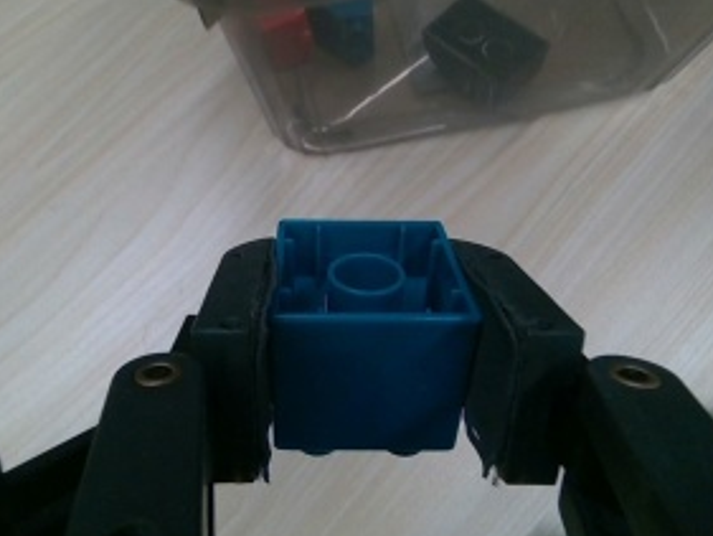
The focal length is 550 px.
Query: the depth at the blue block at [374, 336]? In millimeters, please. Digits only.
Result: 86
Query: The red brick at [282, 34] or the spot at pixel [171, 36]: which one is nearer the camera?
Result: red brick at [282, 34]
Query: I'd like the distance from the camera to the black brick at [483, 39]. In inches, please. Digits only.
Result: 7.6
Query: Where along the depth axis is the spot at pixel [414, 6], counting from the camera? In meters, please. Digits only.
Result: 0.167
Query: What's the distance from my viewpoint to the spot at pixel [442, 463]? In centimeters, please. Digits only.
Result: 22.5
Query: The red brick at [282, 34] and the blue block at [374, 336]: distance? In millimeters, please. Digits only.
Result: 122
